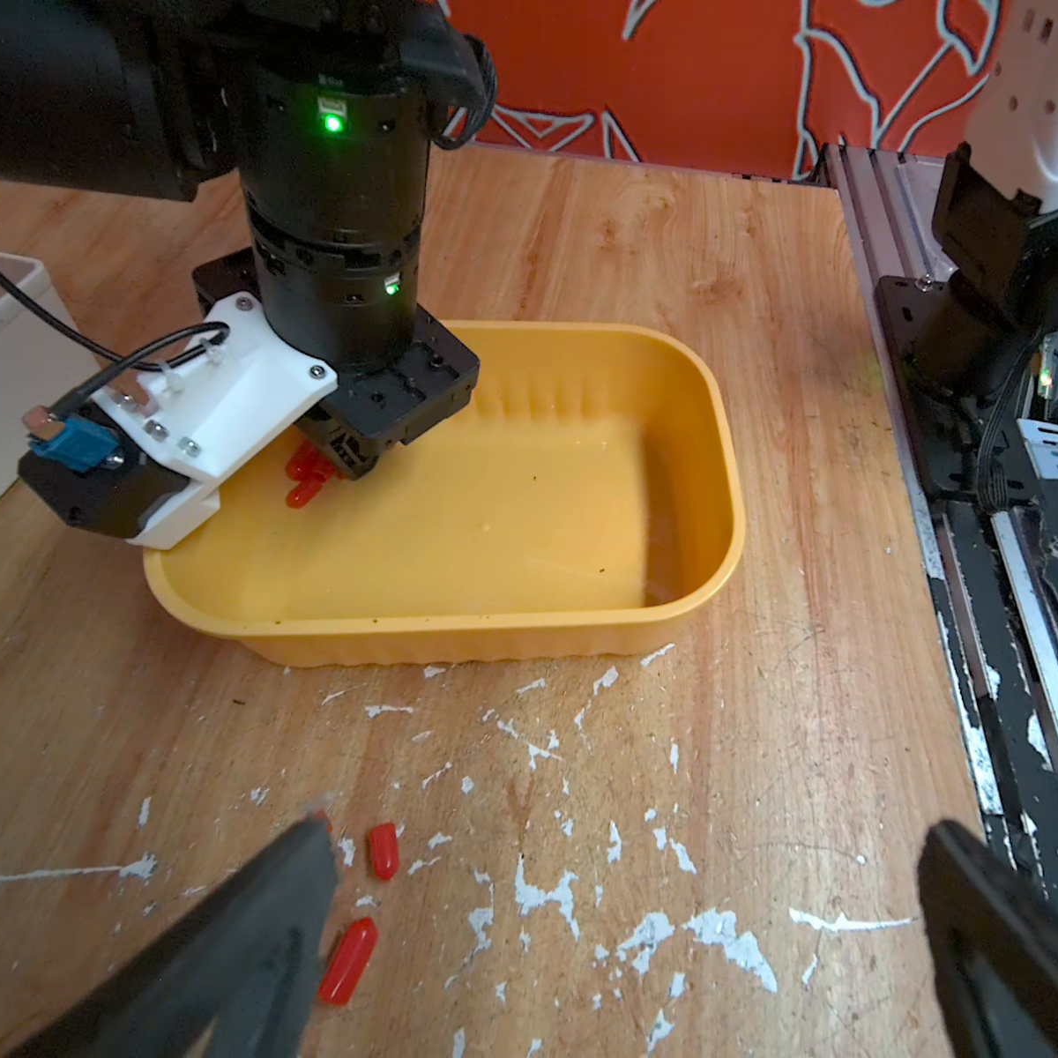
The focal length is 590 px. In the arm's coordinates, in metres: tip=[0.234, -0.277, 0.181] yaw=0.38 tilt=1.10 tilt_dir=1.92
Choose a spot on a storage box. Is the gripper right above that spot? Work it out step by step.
Storage box: at (547, 531)
Spot straight below the gripper: (595, 919)
Error right in the image ≈ -0.030 m
Error up in the image ≈ 0.166 m
Image right, in the arm's axes = (cos(yaw), sin(yaw)) = (cos(0.38), sin(0.38)) = (0.929, 0.371)
Image up, in the arm's axes = (-sin(yaw), cos(yaw)) = (-0.371, 0.929)
Move = error right × image right + error up × image up = -0.030 × (0.929, 0.371) + 0.166 × (-0.371, 0.929) = (-0.089, 0.143) m
Goal = tip + move = (0.234, -0.277) + (-0.089, 0.143) = (0.145, -0.134) m
Length of the move = √((-0.089)² + 0.143²) = 0.168 m
Lined up (within 0.02 m)? 0.168 ≥ 0.02, so no
